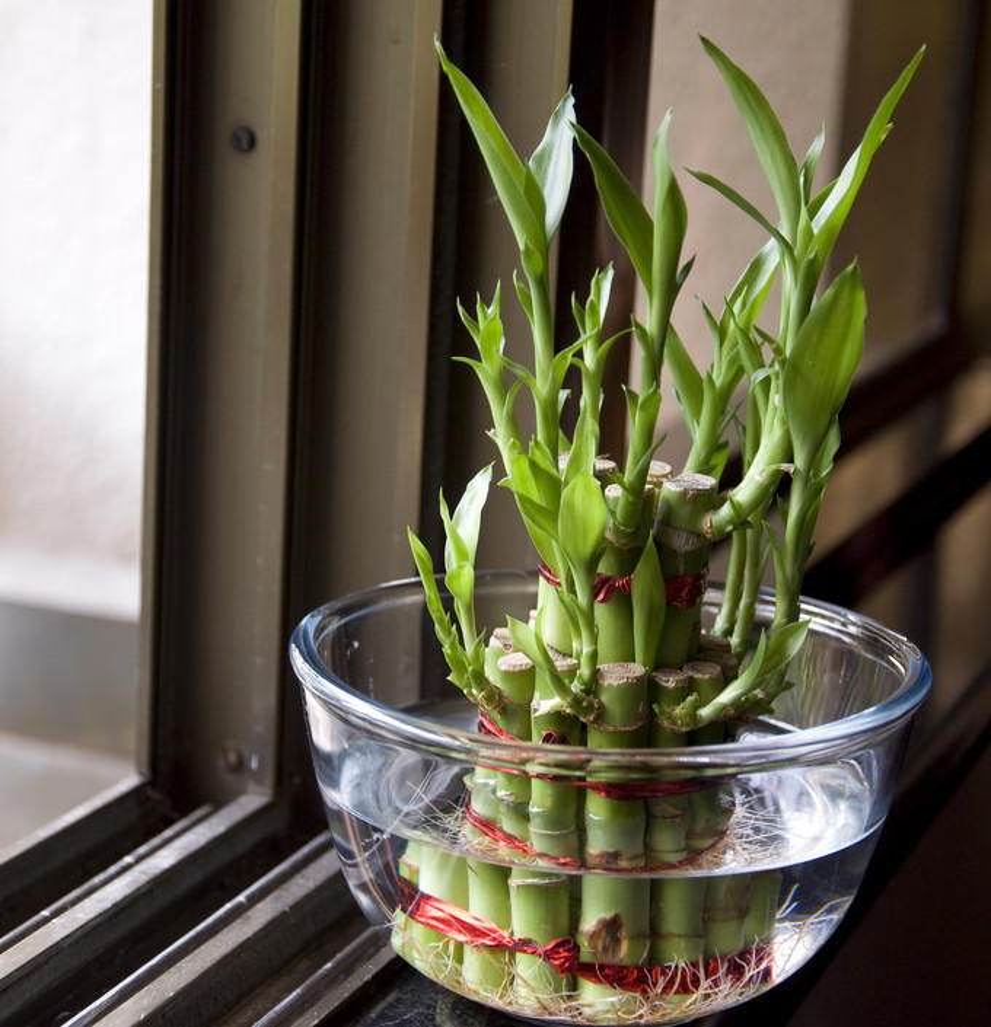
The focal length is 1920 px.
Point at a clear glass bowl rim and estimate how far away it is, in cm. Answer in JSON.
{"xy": [625, 759], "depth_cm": 56.1}
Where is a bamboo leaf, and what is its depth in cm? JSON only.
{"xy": [859, 166], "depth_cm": 56.4}
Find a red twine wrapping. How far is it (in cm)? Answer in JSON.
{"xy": [573, 956], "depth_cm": 60.2}
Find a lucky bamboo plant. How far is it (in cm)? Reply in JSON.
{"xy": [636, 557], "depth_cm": 58.9}
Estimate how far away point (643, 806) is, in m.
0.580
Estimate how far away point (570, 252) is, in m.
0.806
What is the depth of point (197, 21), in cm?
79.1
